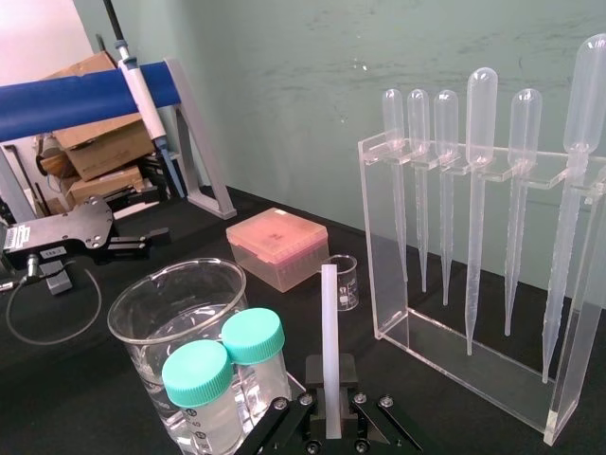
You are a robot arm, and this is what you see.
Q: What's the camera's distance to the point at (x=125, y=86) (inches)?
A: About 22.0 in
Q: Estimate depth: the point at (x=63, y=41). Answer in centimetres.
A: About 211.5 cm
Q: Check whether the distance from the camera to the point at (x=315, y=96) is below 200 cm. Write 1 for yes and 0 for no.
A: 1
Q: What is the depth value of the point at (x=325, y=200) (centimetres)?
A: About 102.7 cm
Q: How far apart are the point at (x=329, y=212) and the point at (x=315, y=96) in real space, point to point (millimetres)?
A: About 311 mm
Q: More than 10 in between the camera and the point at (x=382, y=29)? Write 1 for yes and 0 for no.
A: 1
